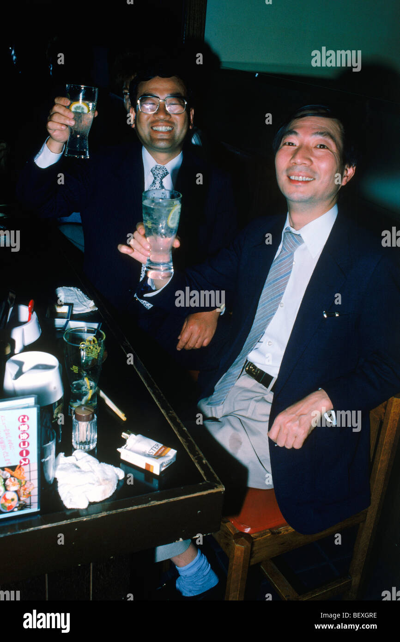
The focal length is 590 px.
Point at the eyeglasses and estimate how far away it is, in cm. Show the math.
Location: (155, 102)
Edges: (137, 103), (187, 104)
Apparent span = √((187 - 137)² + (104 - 103)²) = 50 px
Real span ≈ 13.8 cm
Depth = focal length · real span / apparent span = 590 · 13.8 / 50 = 162.8 cm
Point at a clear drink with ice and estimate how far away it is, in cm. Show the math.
Location: (160, 229)
Edges: (159, 278), (161, 189)
Apparent span = √((161 - 159)² + (278 - 189)²) = 89 px
Real span ≈ 18.5 cm
Depth = focal length · real span / apparent span = 590 · 18.5 / 89 = 122.6 cm
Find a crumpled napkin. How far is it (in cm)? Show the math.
Location: (85, 479)
Edges: (54, 476), (122, 478)
Apparent span = √((122 - 54)² + (478 - 476)²) = 68 px
Real span ≈ 10.4 cm
Depth = focal length · real span / apparent span = 590 · 10.4 / 68 = 90.2 cm
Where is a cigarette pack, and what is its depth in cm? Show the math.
Location: (146, 453)
Edges: (117, 448), (172, 462)
Apparent span = √((172 - 117)² + (462 - 448)²) = 57 px
Real span ≈ 9.5 cm
Depth = focal length · real span / apparent span = 590 · 9.5 / 57 = 98.3 cm
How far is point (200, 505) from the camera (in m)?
0.919
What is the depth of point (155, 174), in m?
1.749
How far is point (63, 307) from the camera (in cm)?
135.5
